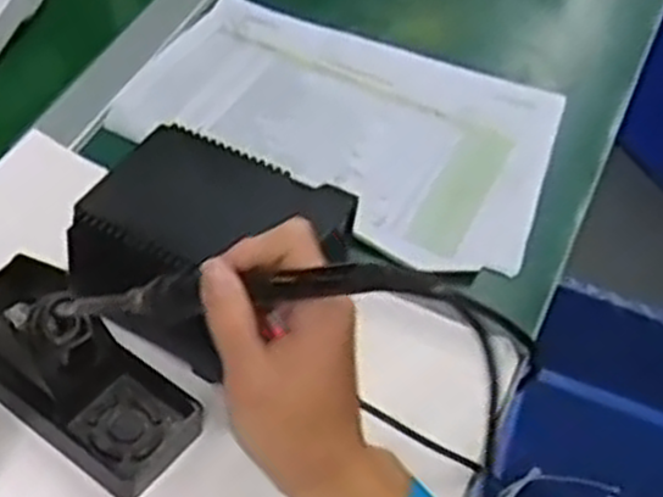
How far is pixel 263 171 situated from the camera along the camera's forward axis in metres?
0.598

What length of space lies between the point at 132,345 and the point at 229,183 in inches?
4.69

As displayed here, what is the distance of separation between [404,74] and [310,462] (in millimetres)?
440

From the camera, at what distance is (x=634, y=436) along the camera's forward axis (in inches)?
33.40

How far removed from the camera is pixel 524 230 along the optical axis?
0.704m

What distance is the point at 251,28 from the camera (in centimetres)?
80.9

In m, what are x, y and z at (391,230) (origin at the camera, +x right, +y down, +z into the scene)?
(0.037, -0.011, 0.694)

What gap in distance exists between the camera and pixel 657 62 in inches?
72.25

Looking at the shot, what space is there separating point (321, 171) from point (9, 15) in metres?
0.272

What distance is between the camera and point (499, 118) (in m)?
0.757

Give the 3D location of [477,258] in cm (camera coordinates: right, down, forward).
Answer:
(9.3, 1.0, 68.5)

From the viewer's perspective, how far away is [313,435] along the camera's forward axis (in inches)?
16.83

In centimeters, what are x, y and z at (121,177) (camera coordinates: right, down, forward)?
(-13.1, -4.4, 57.2)

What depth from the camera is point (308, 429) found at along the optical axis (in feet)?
1.400

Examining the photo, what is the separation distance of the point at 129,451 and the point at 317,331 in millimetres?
176

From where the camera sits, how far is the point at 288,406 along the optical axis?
1.385 ft
